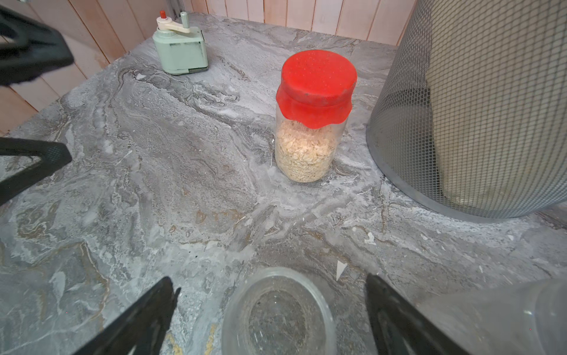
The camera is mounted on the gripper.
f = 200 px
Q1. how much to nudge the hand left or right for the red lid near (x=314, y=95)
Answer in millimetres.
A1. 32 mm right.

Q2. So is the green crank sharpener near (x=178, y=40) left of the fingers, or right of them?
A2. Left.

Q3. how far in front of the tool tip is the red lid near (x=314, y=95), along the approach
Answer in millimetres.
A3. 105 mm.

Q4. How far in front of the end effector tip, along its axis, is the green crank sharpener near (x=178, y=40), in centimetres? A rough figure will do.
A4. 35 cm.

